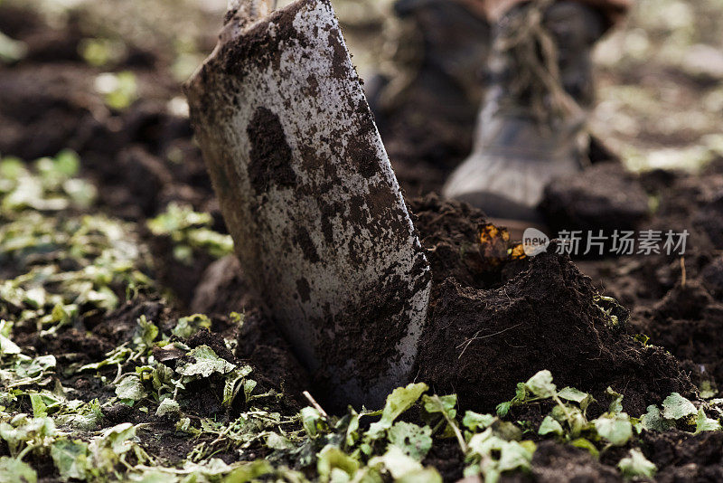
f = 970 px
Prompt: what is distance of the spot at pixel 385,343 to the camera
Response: 82.7 centimetres

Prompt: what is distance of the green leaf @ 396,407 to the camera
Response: 73.2 centimetres

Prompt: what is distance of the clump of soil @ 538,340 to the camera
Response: 78.1 centimetres

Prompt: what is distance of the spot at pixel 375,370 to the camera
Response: 83.8 centimetres

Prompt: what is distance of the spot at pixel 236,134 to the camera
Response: 87.6 centimetres

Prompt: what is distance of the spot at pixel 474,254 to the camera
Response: 87.5 centimetres

